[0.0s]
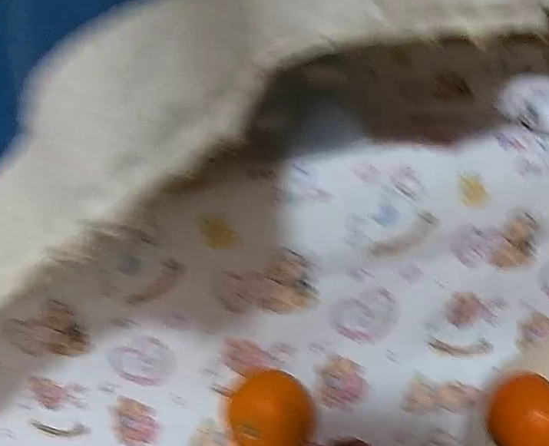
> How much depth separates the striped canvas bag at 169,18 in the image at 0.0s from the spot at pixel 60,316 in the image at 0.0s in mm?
125
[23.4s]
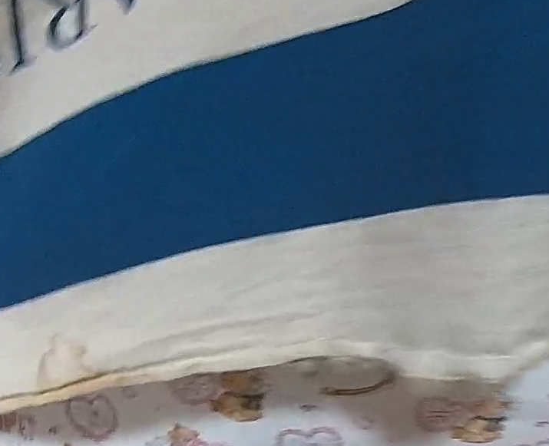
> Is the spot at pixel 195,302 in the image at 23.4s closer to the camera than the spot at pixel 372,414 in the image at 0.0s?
Yes
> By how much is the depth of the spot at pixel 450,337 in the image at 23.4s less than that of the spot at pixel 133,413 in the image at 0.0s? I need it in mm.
154
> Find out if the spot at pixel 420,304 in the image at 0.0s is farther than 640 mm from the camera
No
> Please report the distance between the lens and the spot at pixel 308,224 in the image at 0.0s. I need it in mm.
237
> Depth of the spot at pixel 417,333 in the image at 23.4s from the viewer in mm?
121
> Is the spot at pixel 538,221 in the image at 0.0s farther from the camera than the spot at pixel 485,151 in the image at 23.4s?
Yes
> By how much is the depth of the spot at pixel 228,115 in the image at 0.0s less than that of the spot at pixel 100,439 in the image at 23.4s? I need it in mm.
111
